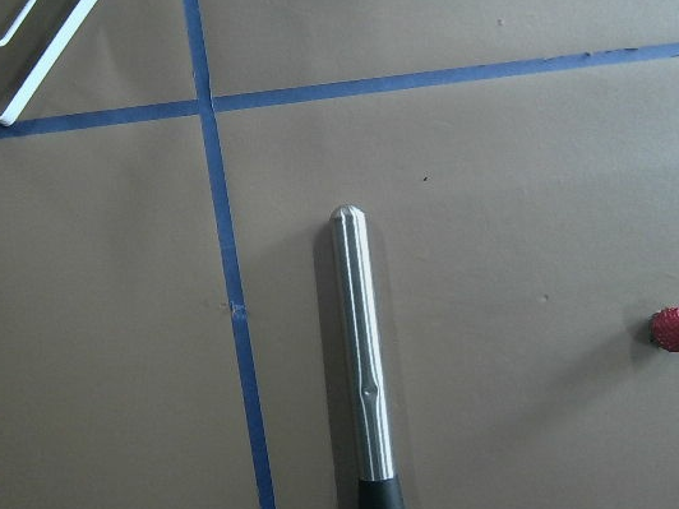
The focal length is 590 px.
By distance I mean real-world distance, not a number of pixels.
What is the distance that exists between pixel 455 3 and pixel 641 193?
0.184m

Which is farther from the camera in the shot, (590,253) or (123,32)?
(590,253)

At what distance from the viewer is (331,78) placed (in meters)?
0.398

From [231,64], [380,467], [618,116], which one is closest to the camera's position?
[380,467]

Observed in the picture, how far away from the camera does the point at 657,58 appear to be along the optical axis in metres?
0.426

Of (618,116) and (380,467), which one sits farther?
(618,116)

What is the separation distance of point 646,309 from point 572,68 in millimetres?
175

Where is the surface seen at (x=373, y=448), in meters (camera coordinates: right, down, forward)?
(0.021, 0.122, 0.368)

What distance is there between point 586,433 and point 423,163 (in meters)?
0.214

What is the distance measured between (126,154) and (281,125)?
0.329 ft

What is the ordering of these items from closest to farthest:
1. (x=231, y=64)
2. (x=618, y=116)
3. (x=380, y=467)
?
(x=380, y=467), (x=231, y=64), (x=618, y=116)

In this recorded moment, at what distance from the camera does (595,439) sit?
1.317 ft

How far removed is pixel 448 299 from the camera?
1.303ft

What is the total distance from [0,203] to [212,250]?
0.133 metres

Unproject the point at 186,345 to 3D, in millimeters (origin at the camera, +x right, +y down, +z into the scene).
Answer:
(-97, 58, 375)

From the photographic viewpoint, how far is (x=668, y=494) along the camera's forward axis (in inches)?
15.93

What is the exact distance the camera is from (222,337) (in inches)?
14.88

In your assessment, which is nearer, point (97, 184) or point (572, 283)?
point (97, 184)

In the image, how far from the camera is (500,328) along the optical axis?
40.0 cm

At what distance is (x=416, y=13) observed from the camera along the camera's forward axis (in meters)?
0.408

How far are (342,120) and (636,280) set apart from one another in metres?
0.230

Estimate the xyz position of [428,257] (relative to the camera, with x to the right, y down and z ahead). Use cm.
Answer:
(5.9, 0.2, 39.8)

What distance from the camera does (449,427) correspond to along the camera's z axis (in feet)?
1.283
